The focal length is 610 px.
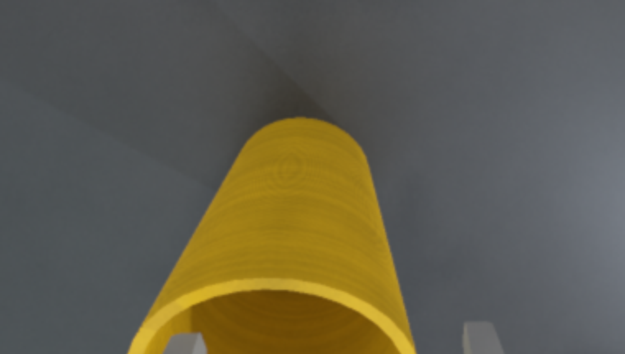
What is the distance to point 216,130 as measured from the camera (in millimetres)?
209

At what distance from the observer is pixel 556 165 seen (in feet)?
0.682

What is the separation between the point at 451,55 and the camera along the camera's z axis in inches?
7.41

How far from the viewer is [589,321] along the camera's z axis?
0.813 ft

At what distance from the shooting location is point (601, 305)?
0.795 feet

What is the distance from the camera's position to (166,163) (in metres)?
0.217

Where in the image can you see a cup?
[288,344]

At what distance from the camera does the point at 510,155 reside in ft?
0.678
